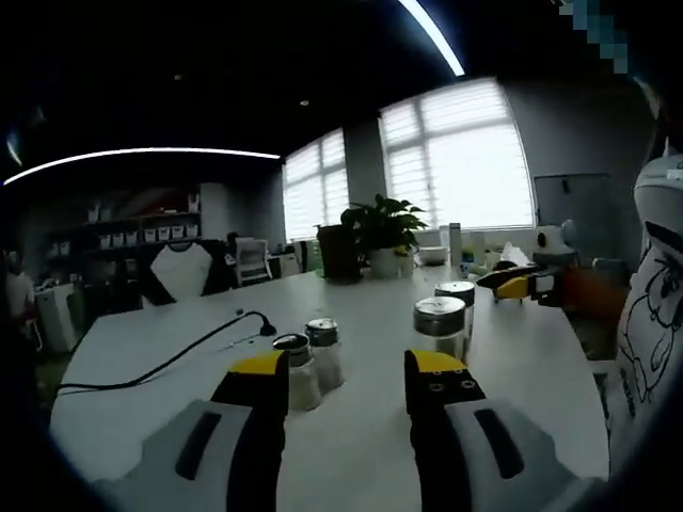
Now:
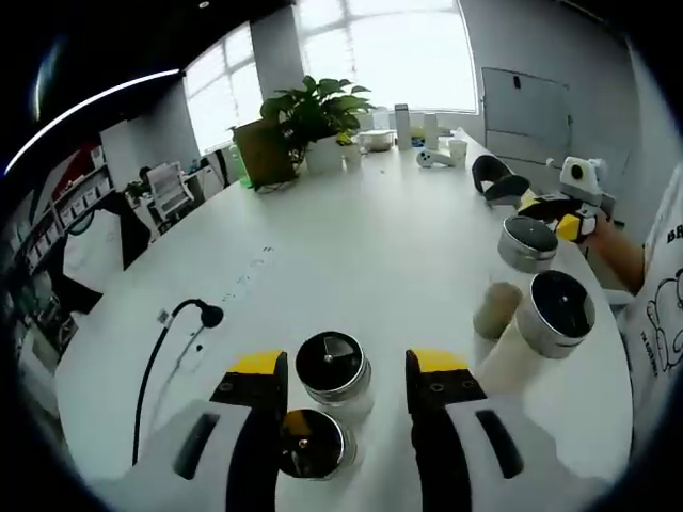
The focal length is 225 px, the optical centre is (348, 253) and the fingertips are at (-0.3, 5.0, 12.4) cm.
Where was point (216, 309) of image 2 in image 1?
[273, 327]
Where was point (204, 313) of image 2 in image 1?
[264, 326]
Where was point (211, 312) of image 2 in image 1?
[270, 326]
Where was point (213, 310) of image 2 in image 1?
[271, 326]
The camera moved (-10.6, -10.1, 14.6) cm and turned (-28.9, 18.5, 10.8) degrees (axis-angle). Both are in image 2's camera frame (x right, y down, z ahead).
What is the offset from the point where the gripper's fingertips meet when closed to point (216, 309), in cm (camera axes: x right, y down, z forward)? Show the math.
In image 1: (273, 327)
Lens distortion: large, but it has little effect on this depth
Corrected for the turn = (273, 327) rotated by (28.9, -18.5, -10.8) degrees = (192, 234)
Shift in y = 234 - 309 = -75 px
Pixels from centre = 234 - 253 = -19 px
Depth = (focal length * move down - pixels from centre * move ahead) / shift = (225 * (-10.1) - (-19) * 14.6) / (-75) = (-2272.5 - (-277.4)) / (-75) = -1995.1 / (-75) = 26.6 cm
Right of the camera: about -18.4 cm
Down from the camera: about 7.8 cm
From the fingertips = (right, down, depth) - fingertips = (-18.4, 7.8, 26.6) - (-0.3, 5.0, 12.4) = (-18.1, 2.8, 14.2) cm
Between the fingers? no
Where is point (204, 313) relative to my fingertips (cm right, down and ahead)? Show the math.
In image 1: (264, 326)
Lens distortion: large, but it has little effect on this depth
Corrected for the turn = (264, 326) rotated by (28.9, -18.5, -10.8) degrees = (181, 236)
Shift in y = 236 - 313 = -77 px
Pixels from centre = 236 - 253 = -17 px
Depth = (focal length * move down - pixels from centre * move ahead) / shift = (225 * (-10.1) - (-17) * 14.6) / (-77) = (-2272.5 - (-248.2)) / (-77) = -2024.3 / (-77) = 26.3 cm
Right of the camera: about -20.4 cm
Down from the camera: about 8.5 cm
From the fingertips = (right, down, depth) - fingertips = (-20.4, 8.5, 26.3) - (-0.3, 5.0, 12.4) = (-20.1, 3.5, 13.9) cm
Between the fingers? no
